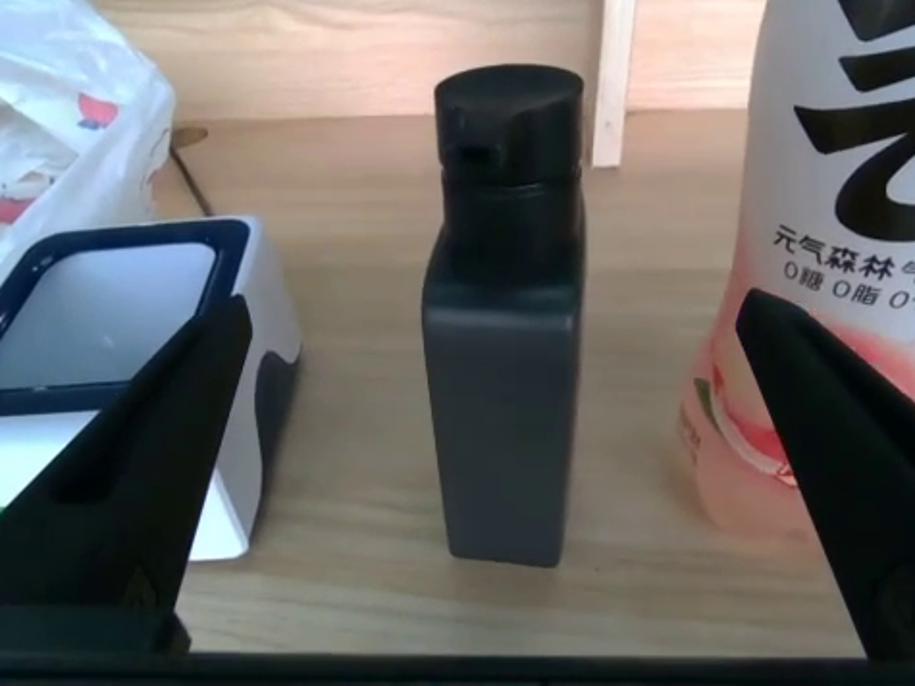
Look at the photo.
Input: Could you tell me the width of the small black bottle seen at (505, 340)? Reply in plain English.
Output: roughly 0.033 m
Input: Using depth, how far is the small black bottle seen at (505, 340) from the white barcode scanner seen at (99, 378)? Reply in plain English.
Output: It comes to 0.134 m.
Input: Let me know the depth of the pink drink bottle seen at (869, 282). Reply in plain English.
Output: Depth: 0.128 m.
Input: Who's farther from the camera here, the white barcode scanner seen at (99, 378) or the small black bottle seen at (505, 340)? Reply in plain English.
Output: The white barcode scanner is more distant.
